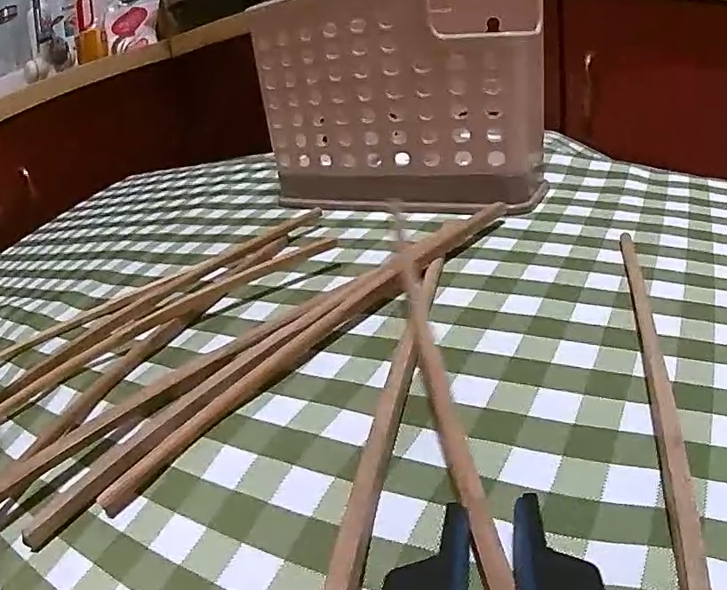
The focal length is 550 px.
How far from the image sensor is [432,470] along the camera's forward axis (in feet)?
0.481

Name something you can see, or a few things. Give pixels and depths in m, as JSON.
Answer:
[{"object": "perforated utensil holder", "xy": [398, 97], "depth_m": 0.301}]

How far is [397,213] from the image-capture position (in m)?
0.332

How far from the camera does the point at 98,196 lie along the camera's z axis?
619mm

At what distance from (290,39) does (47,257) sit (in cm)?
29.8

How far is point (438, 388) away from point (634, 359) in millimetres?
70

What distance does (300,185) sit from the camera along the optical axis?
0.375 metres

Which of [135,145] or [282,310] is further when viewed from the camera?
[135,145]

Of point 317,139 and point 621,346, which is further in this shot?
point 317,139

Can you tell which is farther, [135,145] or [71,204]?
[135,145]

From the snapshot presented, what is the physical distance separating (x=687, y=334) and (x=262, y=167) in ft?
1.382

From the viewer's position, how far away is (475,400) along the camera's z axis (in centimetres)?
17.0

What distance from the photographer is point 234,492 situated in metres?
0.153

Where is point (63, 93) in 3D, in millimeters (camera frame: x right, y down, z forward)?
(-514, -348, 769)

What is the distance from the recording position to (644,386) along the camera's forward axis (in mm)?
159

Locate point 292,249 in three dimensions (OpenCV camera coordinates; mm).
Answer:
(-41, -27, 312)

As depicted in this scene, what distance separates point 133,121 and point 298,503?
954 millimetres

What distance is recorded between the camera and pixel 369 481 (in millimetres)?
141
